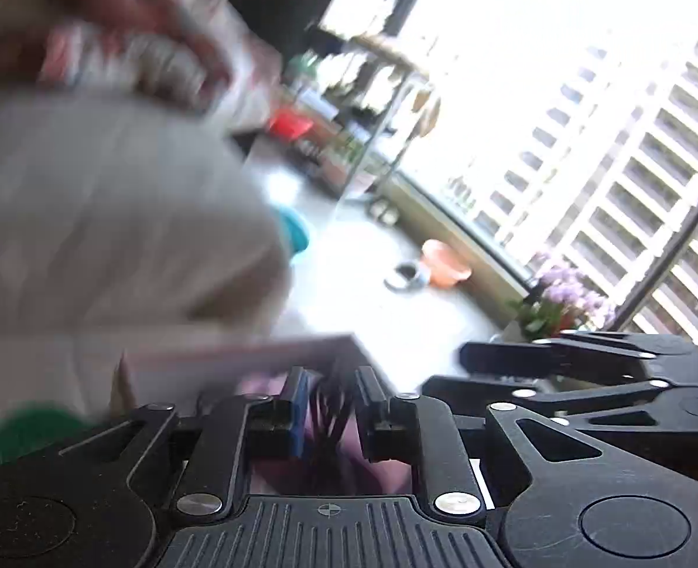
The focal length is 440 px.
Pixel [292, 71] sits 7.5 ft from the camera.
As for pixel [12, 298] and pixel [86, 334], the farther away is pixel [86, 334].
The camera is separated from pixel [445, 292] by 6.5 ft.
